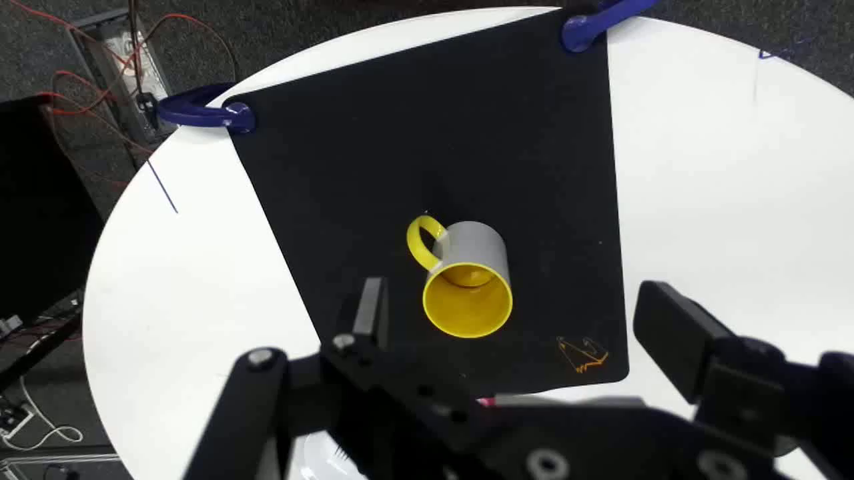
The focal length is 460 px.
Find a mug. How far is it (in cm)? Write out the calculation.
Position in the image: (467, 299)
Opposite edges: (451, 225), (479, 337)
Span in pixels = √((479 − 451)² + (337 − 225)²) = 115 px
True span ≈ 11.7 cm
Depth = focal length × true span ÷ span in pixels = 460 × 11.7 ÷ 115 = 46.8 cm
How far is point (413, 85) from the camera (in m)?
0.432
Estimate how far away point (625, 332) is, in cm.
53.1
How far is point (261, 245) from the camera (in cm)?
53.2
